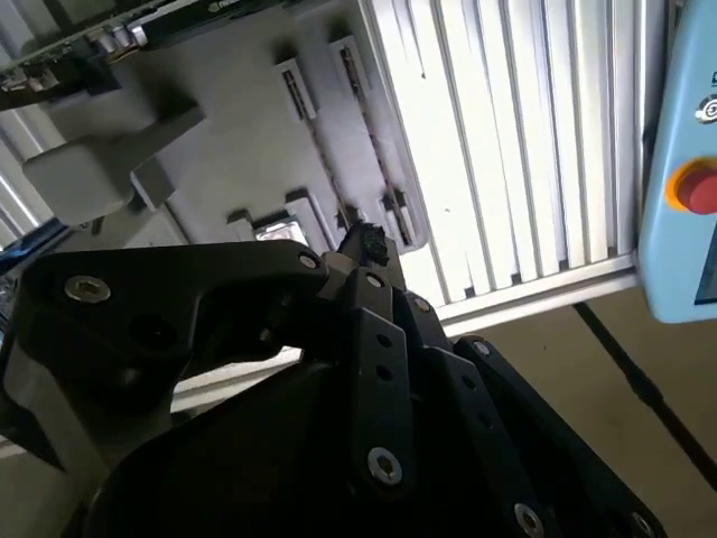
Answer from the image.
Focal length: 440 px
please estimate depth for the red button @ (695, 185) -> Approx. 0.28 m
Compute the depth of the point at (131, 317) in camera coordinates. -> Approx. 0.07 m
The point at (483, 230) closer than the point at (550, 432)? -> No
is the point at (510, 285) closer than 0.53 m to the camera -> Yes
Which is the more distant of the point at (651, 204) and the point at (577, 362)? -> The point at (577, 362)
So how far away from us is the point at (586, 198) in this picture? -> Approx. 0.34 m
